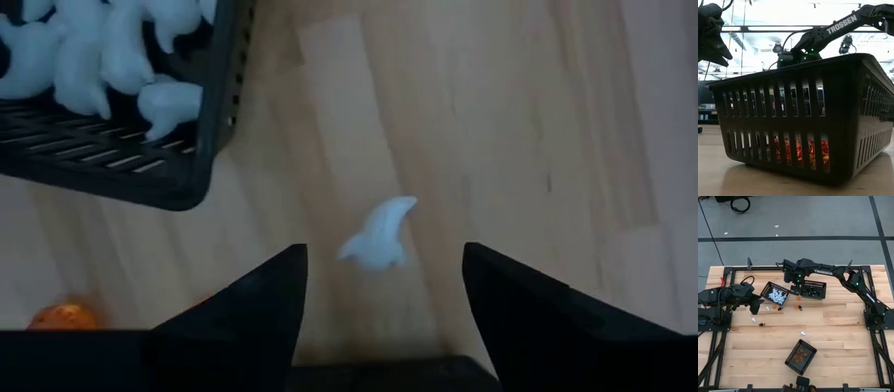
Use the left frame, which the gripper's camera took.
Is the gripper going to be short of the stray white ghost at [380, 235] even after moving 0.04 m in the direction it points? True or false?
false

